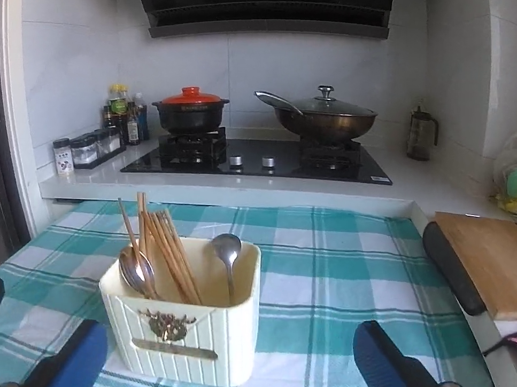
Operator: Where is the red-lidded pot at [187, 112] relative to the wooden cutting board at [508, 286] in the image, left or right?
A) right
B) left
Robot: B
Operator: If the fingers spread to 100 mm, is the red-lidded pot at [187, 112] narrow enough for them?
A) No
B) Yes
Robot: A
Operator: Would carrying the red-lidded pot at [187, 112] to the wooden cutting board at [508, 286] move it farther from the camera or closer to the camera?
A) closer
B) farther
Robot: A
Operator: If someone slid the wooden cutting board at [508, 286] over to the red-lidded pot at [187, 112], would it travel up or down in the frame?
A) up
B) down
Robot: A
